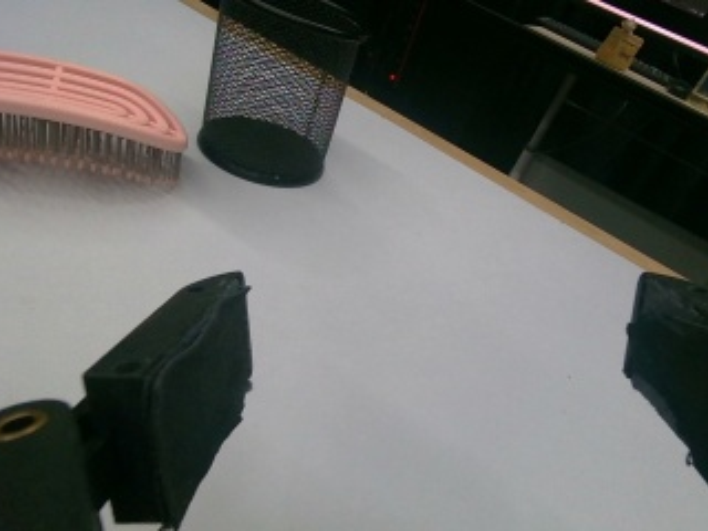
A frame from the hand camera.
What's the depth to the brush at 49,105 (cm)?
around 23.0 centimeters
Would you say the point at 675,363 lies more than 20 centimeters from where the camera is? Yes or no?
no
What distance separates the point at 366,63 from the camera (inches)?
around 75.0 inches
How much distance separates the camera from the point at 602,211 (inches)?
around 62.8 inches
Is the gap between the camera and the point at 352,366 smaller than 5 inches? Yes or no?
no
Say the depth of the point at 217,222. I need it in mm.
around 259 millimeters
